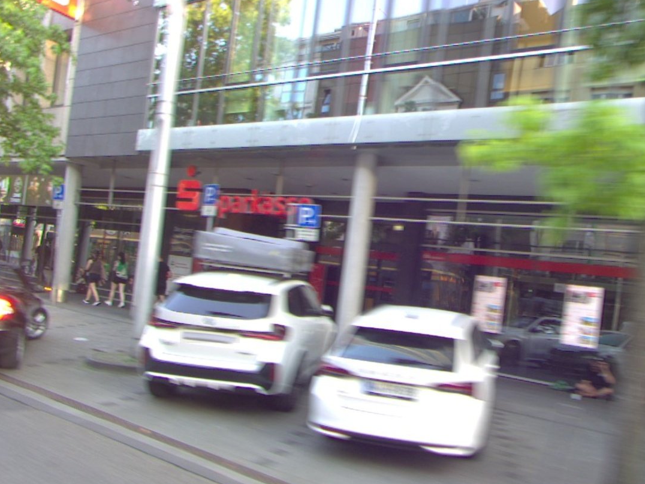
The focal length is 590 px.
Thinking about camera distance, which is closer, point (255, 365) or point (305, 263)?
point (255, 365)

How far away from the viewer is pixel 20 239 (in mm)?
32530

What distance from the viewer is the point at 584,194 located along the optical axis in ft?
13.3

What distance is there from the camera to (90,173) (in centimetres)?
1983

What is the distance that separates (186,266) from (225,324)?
12.9 metres

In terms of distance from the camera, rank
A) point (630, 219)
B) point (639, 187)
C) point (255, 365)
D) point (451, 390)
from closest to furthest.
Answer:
point (639, 187)
point (630, 219)
point (451, 390)
point (255, 365)

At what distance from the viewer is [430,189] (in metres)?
13.4

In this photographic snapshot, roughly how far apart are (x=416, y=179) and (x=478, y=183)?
1.36 metres

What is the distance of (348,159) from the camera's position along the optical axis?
12.4m

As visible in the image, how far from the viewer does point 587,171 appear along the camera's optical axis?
467cm

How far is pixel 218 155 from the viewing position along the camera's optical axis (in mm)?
14149

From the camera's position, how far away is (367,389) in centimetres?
535

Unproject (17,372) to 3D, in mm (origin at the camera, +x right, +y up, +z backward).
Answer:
(-4014, -1708, -8490)

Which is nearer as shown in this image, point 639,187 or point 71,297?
point 639,187

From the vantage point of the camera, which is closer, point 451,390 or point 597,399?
point 451,390

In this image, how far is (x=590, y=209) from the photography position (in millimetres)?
4744

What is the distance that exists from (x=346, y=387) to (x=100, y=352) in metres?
6.49

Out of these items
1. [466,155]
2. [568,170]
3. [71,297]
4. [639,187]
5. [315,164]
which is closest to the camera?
[639,187]

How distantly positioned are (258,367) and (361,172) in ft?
18.8

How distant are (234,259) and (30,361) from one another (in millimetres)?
3748

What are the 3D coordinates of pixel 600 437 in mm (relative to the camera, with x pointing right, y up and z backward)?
(3703, -2498, -7280)

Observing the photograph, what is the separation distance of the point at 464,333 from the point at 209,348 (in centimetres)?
288

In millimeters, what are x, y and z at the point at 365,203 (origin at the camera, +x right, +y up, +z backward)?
(841, 712, -11508)
